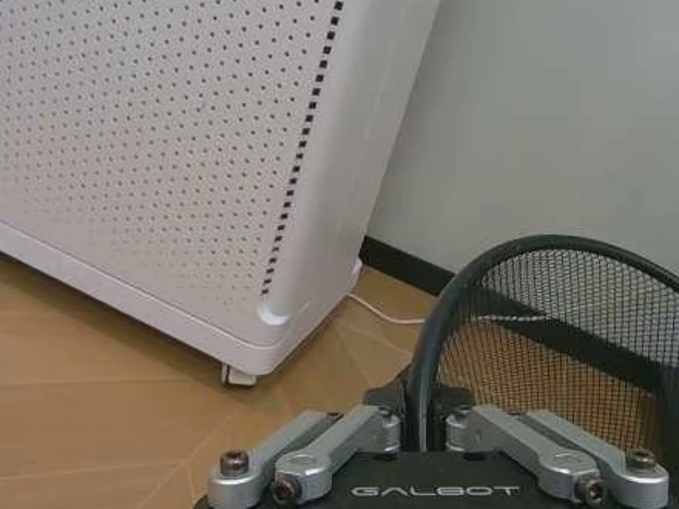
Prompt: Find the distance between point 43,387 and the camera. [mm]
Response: 734 millimetres.

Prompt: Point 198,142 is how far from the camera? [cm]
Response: 67.9 centimetres.

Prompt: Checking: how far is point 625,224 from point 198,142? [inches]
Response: 29.2 inches.

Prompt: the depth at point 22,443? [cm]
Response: 65.9 centimetres.

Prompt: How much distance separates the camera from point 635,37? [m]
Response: 0.931 metres.

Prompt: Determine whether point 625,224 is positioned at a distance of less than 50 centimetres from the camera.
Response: No.

